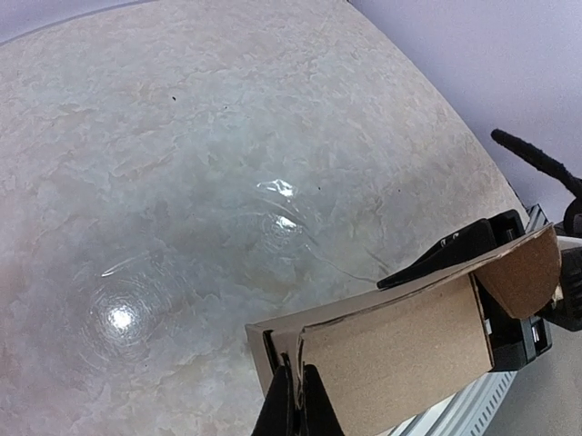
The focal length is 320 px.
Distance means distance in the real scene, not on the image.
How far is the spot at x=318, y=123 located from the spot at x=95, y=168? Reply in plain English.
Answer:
A straight line from the spot at x=318, y=123 to the spot at x=95, y=168 would be 28.7 centimetres long.
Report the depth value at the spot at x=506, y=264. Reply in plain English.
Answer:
The spot at x=506, y=264 is at a depth of 12.3 centimetres.
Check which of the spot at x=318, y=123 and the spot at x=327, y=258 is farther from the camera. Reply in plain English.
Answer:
Of the spot at x=318, y=123 and the spot at x=327, y=258, the more distant from the viewpoint is the spot at x=318, y=123.
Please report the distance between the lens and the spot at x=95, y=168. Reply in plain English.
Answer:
The spot at x=95, y=168 is at a depth of 28.6 centimetres.
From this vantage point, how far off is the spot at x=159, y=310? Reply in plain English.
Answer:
The z-distance from the camera to the spot at x=159, y=310 is 25.8 centimetres.
